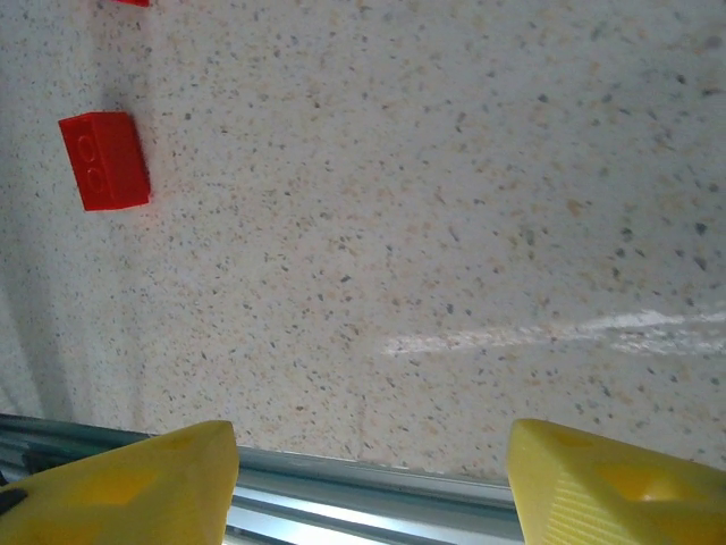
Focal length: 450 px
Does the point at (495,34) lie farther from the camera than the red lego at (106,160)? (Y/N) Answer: N.
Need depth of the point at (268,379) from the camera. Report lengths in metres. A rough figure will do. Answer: Around 0.24m.
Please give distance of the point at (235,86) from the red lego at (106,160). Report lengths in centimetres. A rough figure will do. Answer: Around 8cm.
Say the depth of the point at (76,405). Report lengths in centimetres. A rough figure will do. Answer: Around 40cm.
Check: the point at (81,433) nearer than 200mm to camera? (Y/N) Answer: N.
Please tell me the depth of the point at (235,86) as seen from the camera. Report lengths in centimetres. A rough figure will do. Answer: Around 19cm.
